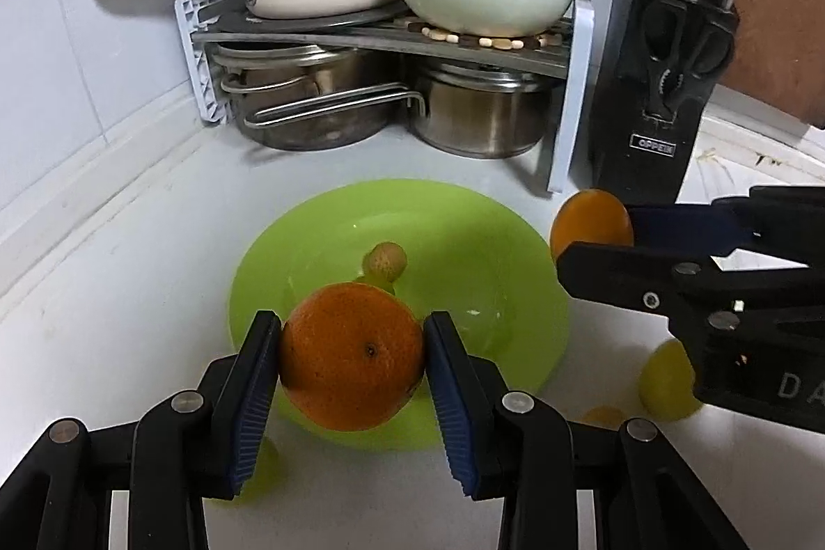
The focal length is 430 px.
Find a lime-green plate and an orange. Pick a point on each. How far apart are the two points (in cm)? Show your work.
Lime-green plate: pixel (496, 241), depth ≈ 29.7 cm
Orange: pixel (354, 356), depth ≈ 9.9 cm
Offset across the image ≈ 10.5 cm
Depth offset = 29.7 - 9.9 = 19.8 cm
Straight-line distance = √(offset across the image² + depth offset²) = √(10.5² + 19.8²) = 22.4 cm
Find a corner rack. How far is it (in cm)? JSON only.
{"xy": [390, 30], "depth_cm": 33.7}
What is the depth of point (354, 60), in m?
0.380
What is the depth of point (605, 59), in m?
0.335
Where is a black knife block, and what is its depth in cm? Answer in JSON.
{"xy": [656, 75], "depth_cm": 24.8}
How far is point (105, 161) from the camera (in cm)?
38.6
